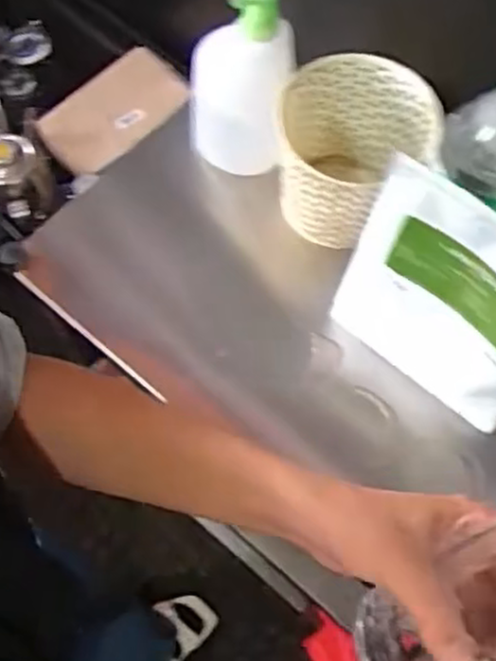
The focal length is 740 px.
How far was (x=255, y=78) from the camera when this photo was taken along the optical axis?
2.179ft

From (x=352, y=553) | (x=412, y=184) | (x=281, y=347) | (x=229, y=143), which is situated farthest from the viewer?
(x=281, y=347)

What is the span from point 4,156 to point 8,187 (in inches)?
1.36

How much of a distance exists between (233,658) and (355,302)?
2.801 ft

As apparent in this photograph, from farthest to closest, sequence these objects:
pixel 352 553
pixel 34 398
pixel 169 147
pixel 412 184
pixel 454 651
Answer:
pixel 169 147 > pixel 412 184 > pixel 34 398 > pixel 352 553 > pixel 454 651

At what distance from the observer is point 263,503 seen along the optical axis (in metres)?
0.391

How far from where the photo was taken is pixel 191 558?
1283 mm

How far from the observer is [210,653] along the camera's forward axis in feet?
4.257

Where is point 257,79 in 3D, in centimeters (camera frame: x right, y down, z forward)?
(0.9, -22.7, 66.5)

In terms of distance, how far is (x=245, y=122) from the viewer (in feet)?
2.345

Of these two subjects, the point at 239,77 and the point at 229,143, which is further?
the point at 229,143

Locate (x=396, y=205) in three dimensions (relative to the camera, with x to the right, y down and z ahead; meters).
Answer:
(0.108, -0.091, 0.540)

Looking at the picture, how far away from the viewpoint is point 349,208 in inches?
25.99

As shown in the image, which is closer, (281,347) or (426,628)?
(426,628)

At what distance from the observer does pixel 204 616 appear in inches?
50.98

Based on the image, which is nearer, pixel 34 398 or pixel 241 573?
pixel 34 398

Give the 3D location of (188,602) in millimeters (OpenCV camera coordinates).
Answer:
(-102, 466, 1299)

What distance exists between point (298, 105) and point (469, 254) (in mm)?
273

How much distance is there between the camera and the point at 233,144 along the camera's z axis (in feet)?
2.442

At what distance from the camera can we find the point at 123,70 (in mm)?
896

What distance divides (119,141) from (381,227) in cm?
40.7

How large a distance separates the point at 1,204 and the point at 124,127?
0.169 metres

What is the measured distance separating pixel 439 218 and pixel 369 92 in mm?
227
